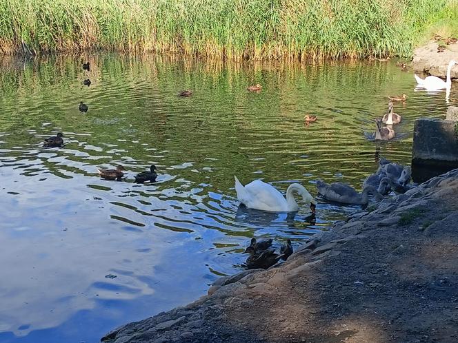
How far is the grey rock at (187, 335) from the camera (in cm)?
500.0
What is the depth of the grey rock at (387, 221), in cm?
698.2
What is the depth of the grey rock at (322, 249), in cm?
666.4
